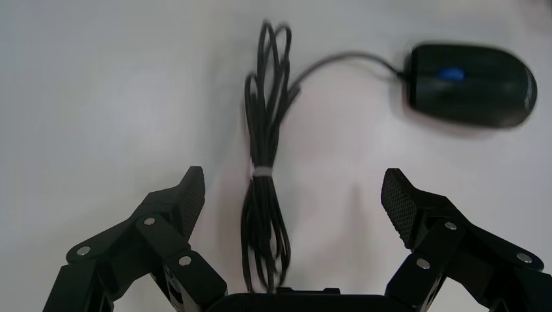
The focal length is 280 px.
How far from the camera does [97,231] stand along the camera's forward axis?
0.170 m

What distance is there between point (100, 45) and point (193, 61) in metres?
0.057

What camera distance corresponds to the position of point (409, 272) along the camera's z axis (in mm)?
79

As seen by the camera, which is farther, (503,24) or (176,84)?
(503,24)

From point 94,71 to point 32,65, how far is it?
34 mm

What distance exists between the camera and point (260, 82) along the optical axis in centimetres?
19.3

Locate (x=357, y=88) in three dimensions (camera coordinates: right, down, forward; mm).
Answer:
(61, -55, 218)

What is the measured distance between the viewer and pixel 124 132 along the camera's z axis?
178 millimetres

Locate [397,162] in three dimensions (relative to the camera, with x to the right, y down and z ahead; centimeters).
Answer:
(9.4, 0.2, 22.2)

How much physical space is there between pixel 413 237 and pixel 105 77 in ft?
0.641

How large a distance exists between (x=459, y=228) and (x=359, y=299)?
54mm

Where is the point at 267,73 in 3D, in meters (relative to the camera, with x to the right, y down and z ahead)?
(-0.007, -0.061, 0.200)

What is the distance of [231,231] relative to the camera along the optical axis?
19.0cm

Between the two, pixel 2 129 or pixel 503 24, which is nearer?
pixel 2 129

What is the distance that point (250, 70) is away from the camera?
19.8 centimetres

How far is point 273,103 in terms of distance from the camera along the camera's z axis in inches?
7.58

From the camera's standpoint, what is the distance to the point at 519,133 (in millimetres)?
251

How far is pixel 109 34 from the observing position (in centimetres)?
17.9

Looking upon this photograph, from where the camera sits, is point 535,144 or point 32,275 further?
point 535,144

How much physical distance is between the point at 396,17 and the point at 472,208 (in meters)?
0.169
